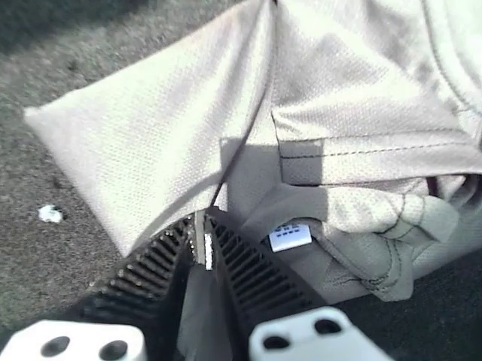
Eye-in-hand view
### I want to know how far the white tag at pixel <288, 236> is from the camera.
13.5 cm from the camera.

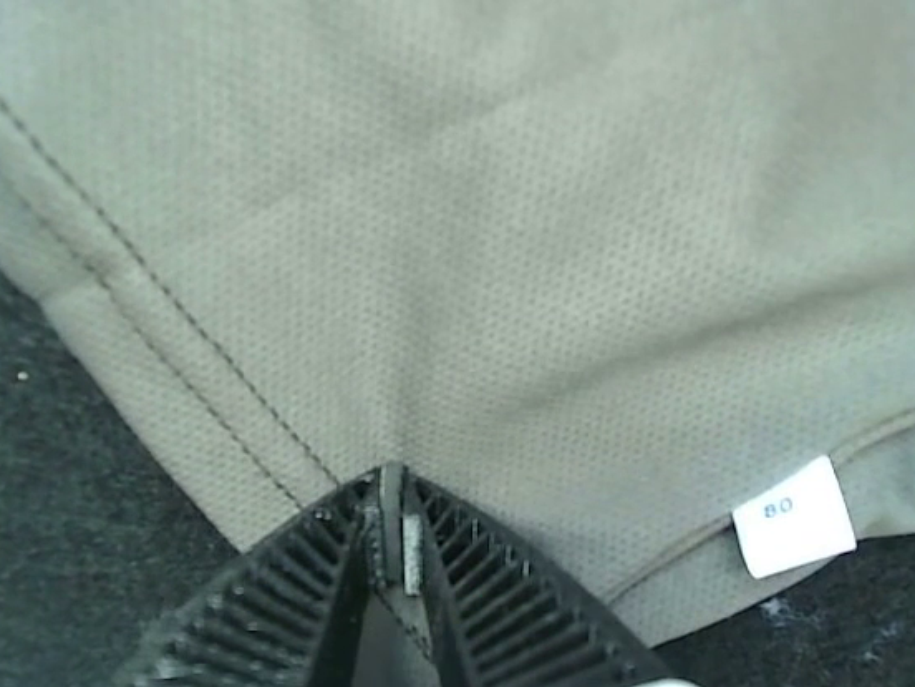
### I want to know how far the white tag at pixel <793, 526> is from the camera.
15.2 cm from the camera.

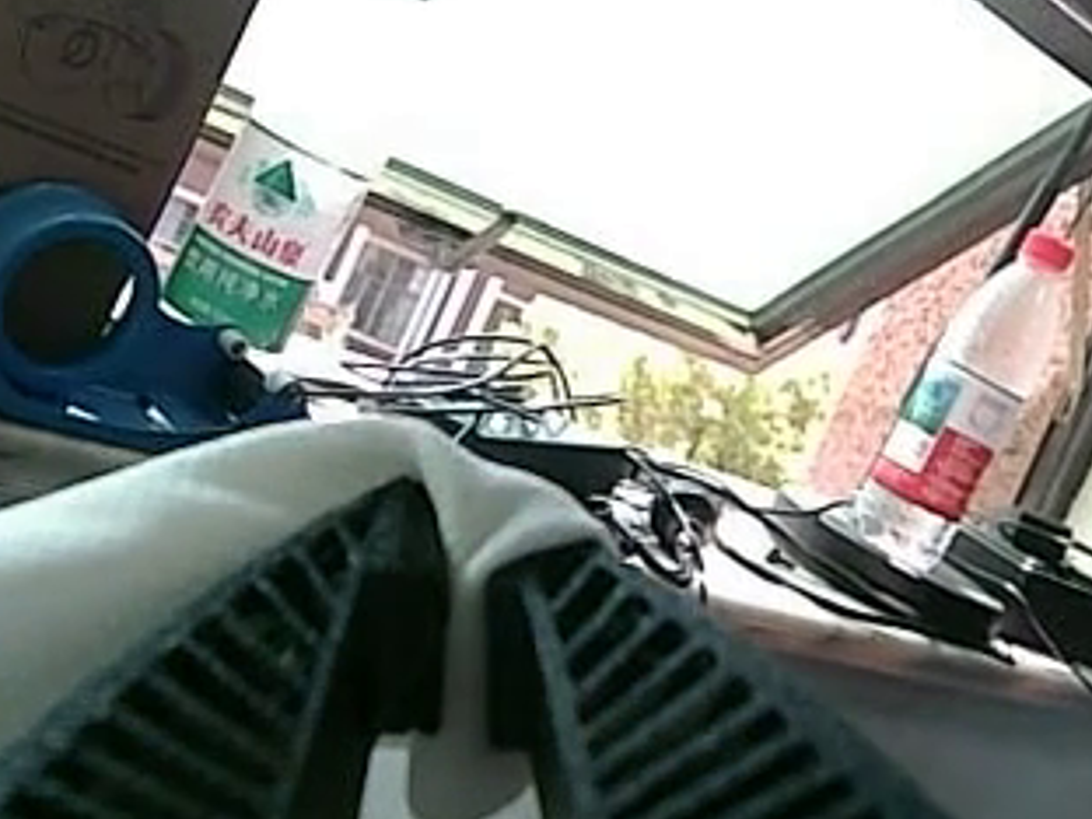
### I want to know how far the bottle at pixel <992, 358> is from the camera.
118.0 cm from the camera.

